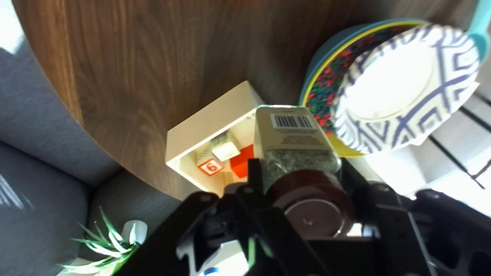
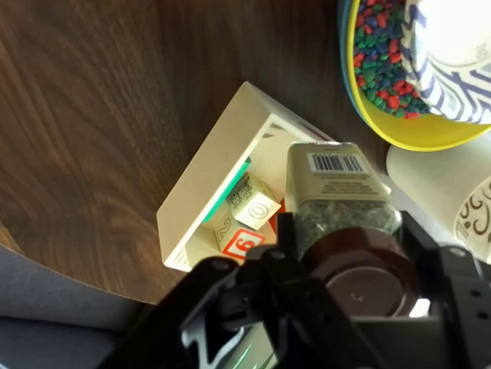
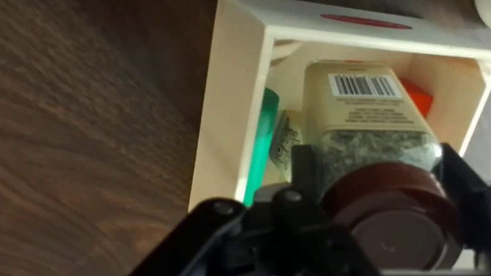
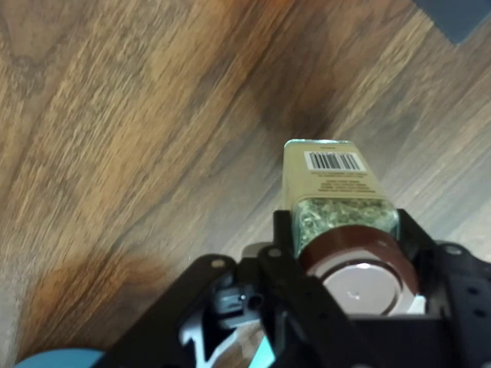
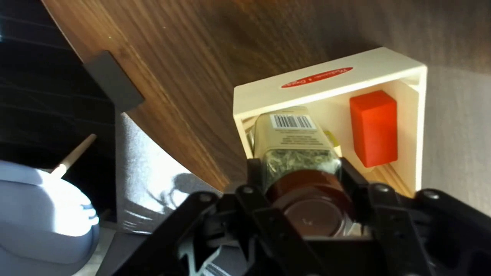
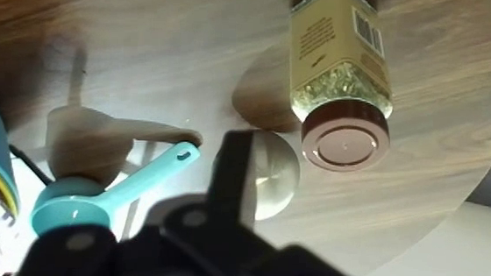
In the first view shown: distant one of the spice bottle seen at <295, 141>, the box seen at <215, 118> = the box
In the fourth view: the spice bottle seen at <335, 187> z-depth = 15.9 centimeters
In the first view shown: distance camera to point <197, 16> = 29.5 centimeters
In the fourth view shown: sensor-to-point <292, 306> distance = 9.0 centimeters
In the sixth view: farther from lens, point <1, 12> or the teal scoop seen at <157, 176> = the teal scoop seen at <157, 176>
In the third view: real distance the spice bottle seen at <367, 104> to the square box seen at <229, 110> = 6.6 centimeters
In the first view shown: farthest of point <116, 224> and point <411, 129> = point <116, 224>
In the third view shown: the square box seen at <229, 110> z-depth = 20.4 centimeters
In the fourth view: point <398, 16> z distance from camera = 19.9 centimeters
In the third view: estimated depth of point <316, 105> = 17.0 centimeters
